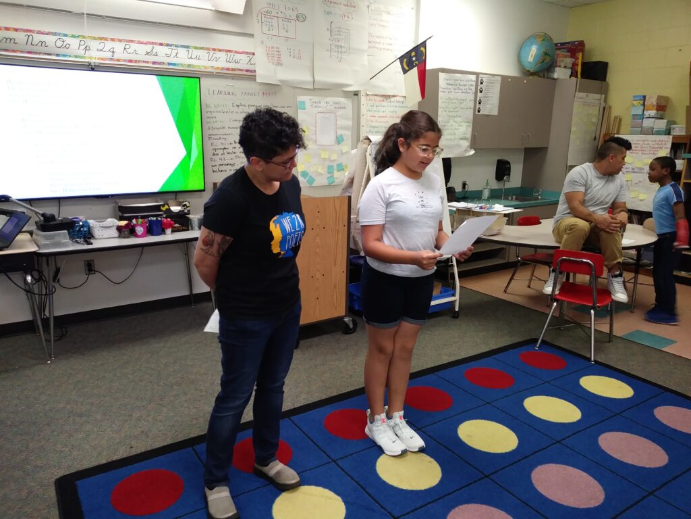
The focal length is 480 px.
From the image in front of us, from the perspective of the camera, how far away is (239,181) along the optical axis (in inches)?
56.9

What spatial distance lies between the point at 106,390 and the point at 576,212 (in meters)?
3.28

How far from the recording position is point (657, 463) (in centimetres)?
206

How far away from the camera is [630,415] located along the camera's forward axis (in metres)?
2.42

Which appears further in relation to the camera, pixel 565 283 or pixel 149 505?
pixel 565 283

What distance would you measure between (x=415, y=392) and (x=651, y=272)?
370 cm

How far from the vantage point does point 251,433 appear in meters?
2.24

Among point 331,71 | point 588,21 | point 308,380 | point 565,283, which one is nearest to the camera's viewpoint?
point 308,380

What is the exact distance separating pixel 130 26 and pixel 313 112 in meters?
1.47

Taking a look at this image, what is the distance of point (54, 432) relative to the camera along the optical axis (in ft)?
7.35

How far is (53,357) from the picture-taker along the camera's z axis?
2.97 metres

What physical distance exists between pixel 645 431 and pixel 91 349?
320 cm

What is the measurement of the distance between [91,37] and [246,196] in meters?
2.50

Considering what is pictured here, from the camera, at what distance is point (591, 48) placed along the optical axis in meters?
5.62

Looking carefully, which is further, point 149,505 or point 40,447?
point 40,447

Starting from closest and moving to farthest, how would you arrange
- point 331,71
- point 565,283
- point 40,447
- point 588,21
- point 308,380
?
point 40,447, point 308,380, point 565,283, point 331,71, point 588,21

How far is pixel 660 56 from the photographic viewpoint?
5.05 m

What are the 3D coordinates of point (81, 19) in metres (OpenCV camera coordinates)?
(-1.70, -1.54, 3.09)

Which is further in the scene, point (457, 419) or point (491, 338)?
point (491, 338)

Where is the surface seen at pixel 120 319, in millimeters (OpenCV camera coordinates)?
(-1701, 451, 3629)

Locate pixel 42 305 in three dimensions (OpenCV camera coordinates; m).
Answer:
(-2.09, 0.32, 3.30)

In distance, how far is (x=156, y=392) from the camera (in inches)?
103

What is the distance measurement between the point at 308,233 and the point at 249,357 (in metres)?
1.57
